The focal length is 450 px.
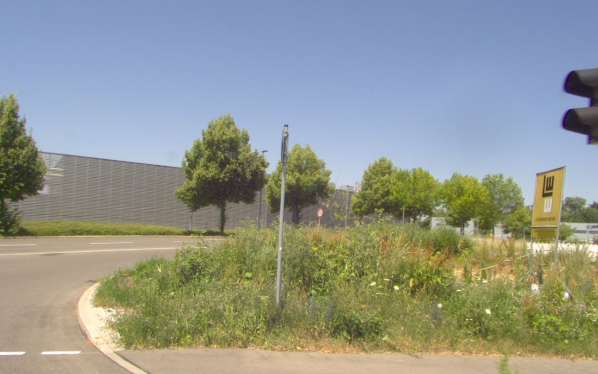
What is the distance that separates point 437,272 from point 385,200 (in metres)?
49.8

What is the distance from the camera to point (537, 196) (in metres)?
11.0

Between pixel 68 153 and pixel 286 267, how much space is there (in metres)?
46.4

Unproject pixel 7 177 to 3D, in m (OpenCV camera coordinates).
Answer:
(-19.58, -0.65, 29.54)

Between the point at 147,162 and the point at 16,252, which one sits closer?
the point at 16,252

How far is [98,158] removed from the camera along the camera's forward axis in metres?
49.6

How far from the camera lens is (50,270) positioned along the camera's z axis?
1530 centimetres

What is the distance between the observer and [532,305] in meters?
7.41

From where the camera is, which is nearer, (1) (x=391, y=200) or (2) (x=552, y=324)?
(2) (x=552, y=324)

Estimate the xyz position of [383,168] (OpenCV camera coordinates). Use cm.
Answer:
(1082, -226, 6007)

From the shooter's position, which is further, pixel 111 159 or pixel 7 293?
pixel 111 159

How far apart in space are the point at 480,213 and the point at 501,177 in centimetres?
639

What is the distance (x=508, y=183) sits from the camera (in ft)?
238

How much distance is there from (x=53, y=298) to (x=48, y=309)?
1442mm

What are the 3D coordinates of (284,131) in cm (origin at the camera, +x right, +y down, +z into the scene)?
(-25, -87, 751)

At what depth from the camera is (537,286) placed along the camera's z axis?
35.5ft

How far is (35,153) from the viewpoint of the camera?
2786 cm

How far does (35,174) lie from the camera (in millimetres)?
28023

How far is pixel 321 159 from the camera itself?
4937cm

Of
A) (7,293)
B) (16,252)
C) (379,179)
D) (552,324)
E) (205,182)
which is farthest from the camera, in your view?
(379,179)

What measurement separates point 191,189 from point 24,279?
86.1 ft

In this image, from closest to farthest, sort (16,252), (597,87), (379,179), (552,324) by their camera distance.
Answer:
1. (597,87)
2. (552,324)
3. (16,252)
4. (379,179)

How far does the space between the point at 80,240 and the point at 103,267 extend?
1194 centimetres
